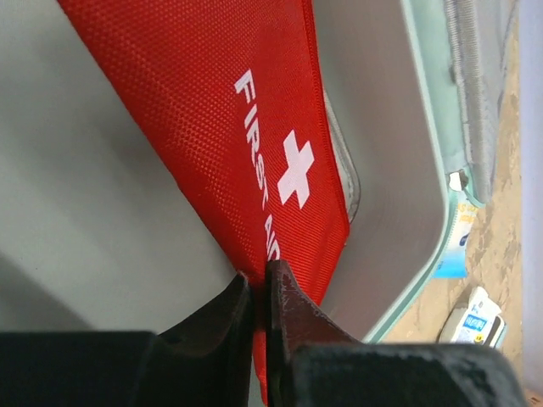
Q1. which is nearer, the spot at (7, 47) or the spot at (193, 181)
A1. the spot at (193, 181)

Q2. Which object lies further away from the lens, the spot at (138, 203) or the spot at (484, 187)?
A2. the spot at (484, 187)

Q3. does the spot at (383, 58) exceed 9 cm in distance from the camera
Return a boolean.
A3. true

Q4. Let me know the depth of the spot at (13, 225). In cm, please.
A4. around 15.1 cm

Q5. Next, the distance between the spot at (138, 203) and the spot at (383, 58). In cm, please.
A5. around 13.6 cm

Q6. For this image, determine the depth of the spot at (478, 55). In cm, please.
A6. around 16.0 cm

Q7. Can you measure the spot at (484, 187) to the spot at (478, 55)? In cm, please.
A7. around 7.9 cm

